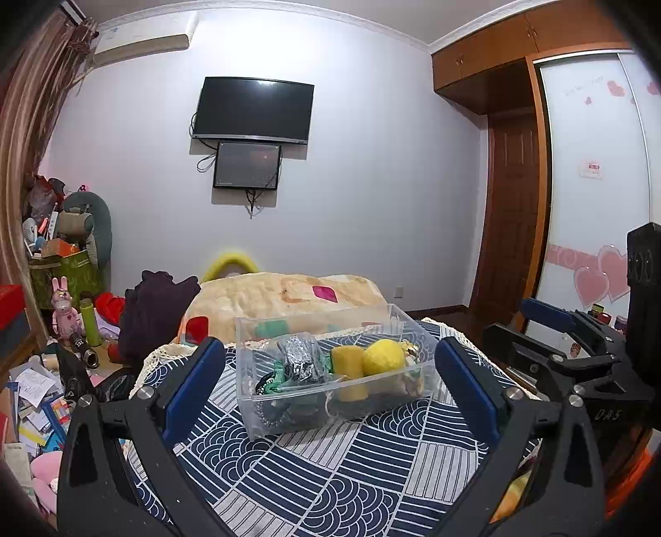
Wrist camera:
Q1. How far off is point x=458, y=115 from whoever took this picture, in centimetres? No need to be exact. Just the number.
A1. 187

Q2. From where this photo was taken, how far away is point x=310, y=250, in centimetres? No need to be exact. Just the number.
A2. 174

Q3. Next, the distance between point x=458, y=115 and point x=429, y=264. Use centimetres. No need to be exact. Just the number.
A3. 148

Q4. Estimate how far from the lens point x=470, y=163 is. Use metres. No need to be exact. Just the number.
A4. 2.04

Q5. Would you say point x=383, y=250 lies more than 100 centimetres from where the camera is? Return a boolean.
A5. true

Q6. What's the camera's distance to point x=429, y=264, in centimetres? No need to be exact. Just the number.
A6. 213

